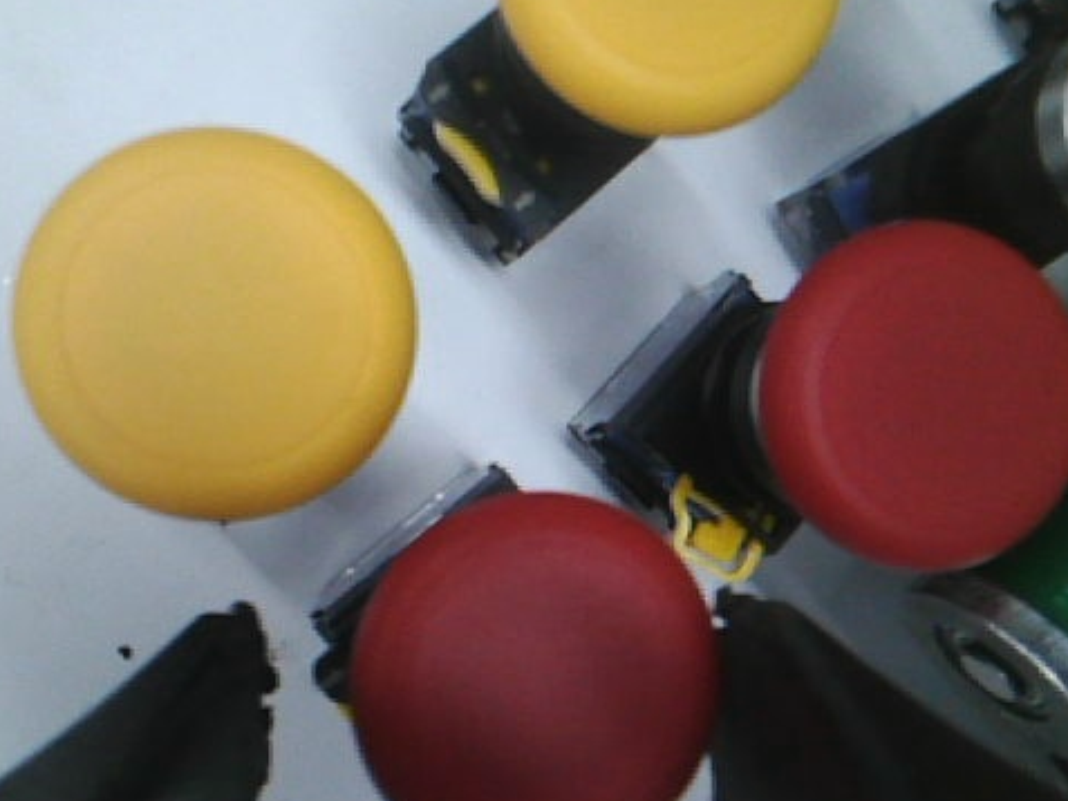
Q: Swinging the camera to the right, is the yellow button at (216, 318) lost from view earlier or later than the middle of the current shot? Return JSON.
A: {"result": "earlier"}
Q: Starting from the middle of the photo, should the arm slide left or right to avoid the yellow button at (216, 318)? Return JSON.
A: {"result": "right"}
Q: If this photo were flipped upside down, would the large red button at (538, 672) appear above the yellow button at (216, 318)? Return JSON.
A: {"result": "yes"}
